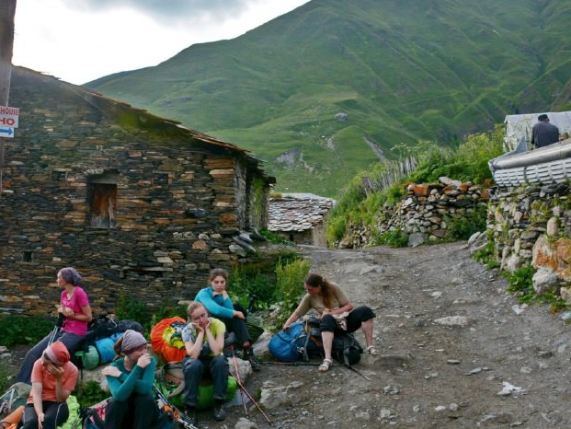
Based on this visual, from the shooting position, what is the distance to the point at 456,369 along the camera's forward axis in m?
6.37

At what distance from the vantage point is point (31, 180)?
35.8 ft

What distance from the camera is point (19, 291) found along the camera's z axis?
10782 mm

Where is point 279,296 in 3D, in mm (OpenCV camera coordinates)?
(-95, 1437, 9810)

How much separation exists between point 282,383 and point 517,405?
8.13ft

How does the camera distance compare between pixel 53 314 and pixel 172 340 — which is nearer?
pixel 172 340

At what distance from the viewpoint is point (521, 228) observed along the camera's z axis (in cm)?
881

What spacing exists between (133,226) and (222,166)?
202cm

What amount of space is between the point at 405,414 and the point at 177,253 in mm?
6254

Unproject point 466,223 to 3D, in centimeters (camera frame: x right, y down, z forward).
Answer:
(458, 22, 1419)

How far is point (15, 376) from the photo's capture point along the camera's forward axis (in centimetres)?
782

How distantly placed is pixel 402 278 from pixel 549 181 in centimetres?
357

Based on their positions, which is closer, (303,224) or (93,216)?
(93,216)

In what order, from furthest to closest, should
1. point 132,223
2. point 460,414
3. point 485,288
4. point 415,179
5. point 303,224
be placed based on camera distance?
point 303,224 → point 415,179 → point 132,223 → point 485,288 → point 460,414

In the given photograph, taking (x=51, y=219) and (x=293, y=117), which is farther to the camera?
(x=293, y=117)

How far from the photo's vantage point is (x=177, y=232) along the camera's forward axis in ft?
34.8

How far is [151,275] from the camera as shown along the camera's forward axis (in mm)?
10652

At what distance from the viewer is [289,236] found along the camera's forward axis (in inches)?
822

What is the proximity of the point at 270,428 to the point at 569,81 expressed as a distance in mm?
80941

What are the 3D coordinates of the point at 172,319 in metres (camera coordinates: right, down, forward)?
(-1.42, 1.33, 7.09)

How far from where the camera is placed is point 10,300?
10788 millimetres

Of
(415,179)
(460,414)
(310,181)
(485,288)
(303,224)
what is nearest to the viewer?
(460,414)

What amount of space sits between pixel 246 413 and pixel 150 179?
6058 mm
